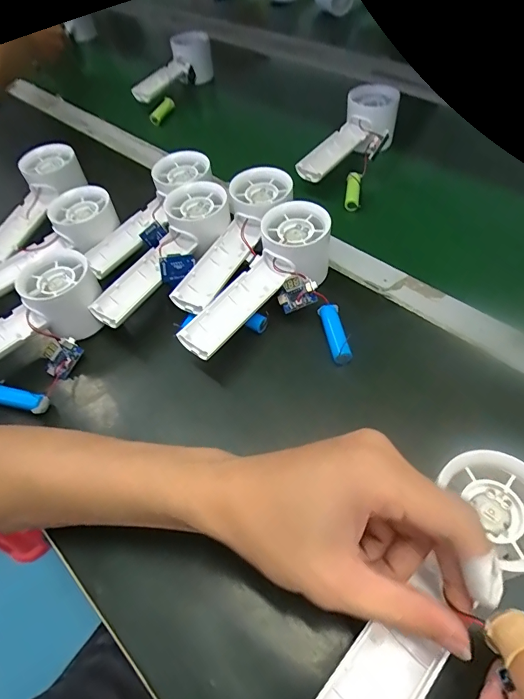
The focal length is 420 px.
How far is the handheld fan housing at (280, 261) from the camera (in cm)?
35.5
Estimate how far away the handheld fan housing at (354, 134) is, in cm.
47.5
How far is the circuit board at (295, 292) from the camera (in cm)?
34.4
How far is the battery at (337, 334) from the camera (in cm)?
33.9
